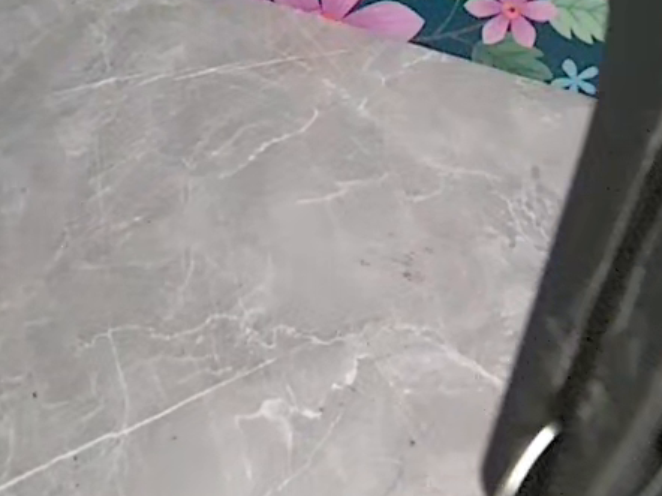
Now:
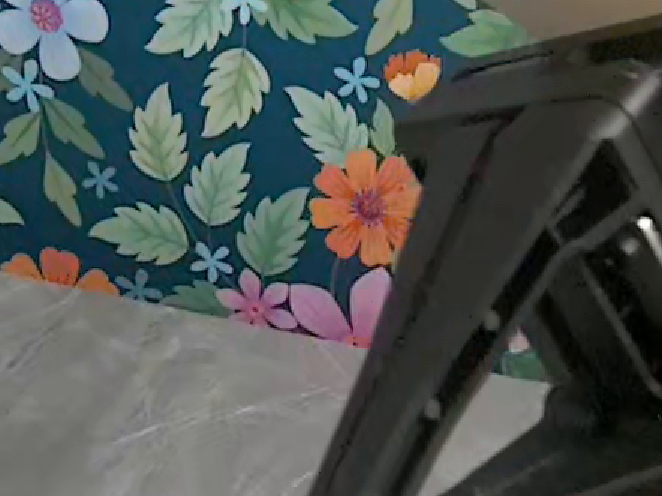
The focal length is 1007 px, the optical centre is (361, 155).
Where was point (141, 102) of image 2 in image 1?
out of view
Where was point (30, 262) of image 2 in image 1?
out of view
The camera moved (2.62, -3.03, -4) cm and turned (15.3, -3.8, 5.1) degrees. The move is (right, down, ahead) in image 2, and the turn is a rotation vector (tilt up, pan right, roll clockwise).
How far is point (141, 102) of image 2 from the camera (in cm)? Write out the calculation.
Match in image 1: out of view, so can't triangulate
Estimated depth: about 73.4 cm
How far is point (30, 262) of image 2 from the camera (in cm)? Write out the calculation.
Match in image 1: out of view, so can't triangulate
Estimated depth: about 80.3 cm
